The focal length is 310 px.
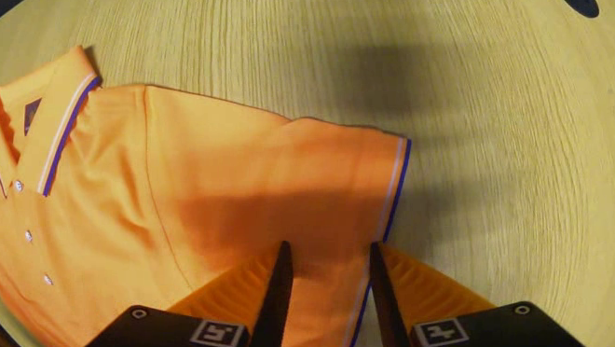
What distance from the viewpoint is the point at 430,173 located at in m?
0.14

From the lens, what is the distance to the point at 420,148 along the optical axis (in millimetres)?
141

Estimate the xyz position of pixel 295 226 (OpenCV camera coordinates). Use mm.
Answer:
(-6, 29, 144)

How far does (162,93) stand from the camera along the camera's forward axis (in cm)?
15.0

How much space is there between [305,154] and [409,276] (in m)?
0.08

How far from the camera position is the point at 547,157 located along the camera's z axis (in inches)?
5.30

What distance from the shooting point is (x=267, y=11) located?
151 millimetres

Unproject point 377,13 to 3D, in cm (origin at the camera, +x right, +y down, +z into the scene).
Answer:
(4.1, -10.4, 14.7)

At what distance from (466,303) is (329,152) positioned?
99 millimetres

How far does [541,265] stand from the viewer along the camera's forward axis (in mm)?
132

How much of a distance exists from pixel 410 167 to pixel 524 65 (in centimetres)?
10.8

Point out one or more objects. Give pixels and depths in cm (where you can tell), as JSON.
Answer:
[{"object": "striped collar", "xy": [39, 114]}, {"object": "orange polo shirt", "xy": [128, 188], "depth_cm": 14.8}, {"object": "wooden table", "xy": [472, 58], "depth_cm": 14.1}]

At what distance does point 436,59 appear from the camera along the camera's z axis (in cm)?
14.3

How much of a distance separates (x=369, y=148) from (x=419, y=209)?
4.3 cm

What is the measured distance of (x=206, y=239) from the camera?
0.481 ft
